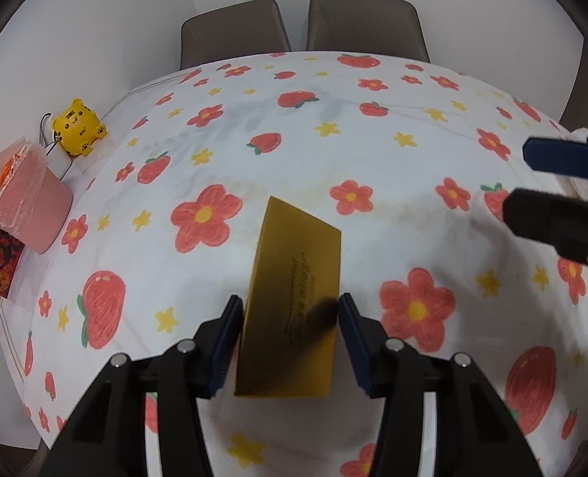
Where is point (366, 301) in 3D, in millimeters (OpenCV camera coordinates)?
(44, 39, 138)

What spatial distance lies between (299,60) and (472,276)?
42.7cm

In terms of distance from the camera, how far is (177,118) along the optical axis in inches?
11.42

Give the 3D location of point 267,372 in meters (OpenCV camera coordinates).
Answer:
(-0.011, 0.053, 0.084)

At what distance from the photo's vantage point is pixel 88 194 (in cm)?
24.6

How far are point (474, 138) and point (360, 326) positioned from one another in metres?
0.265

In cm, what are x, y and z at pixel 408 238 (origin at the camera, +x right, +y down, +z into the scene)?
(8.1, 0.0, 15.4)

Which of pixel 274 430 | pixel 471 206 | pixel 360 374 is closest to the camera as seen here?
pixel 360 374

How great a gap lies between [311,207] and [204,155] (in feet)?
0.442

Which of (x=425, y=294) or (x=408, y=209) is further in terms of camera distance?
(x=408, y=209)

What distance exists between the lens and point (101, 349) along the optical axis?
13.7 cm

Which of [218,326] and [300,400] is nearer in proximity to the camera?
[218,326]

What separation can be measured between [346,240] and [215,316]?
0.102 m

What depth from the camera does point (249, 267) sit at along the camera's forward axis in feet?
0.522

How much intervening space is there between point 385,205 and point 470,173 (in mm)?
107

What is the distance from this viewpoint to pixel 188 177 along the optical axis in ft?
0.706

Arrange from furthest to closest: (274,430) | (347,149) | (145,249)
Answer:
1. (347,149)
2. (145,249)
3. (274,430)

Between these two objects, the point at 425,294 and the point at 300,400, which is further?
the point at 425,294

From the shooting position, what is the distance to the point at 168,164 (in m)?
0.233

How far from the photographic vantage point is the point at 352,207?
0.173 meters

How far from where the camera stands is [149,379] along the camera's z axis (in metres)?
0.059

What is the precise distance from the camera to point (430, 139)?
0.203m

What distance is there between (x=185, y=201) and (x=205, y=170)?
3.9 cm
